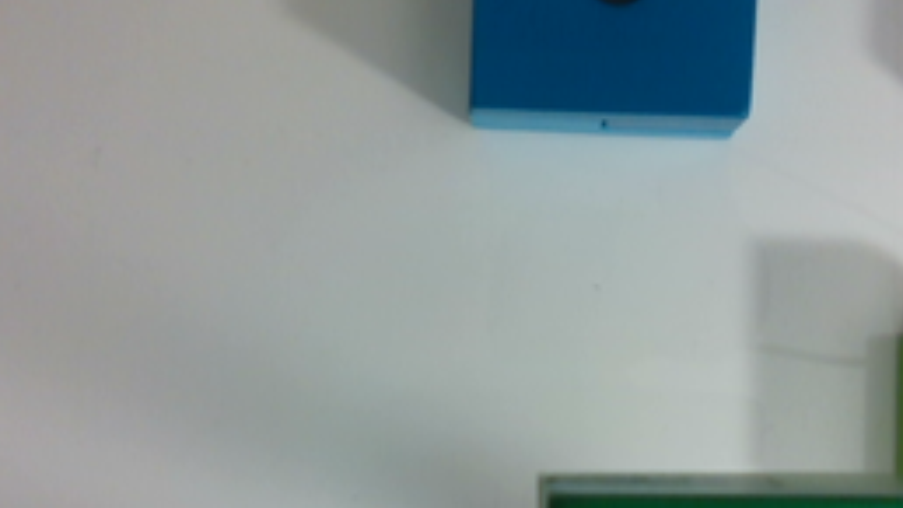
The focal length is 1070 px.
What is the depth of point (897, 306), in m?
0.301
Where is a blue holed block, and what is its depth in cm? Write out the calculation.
Location: (579, 50)
Edge pixels: (474, 54), (750, 54)
Apparent size = 750 - 474 = 276 px
Real size ≈ 6.9 cm
Depth = focal length × real size / apparent size = 1070 × 6.9 / 276 = 26.8 cm
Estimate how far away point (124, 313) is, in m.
0.300
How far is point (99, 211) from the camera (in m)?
0.299
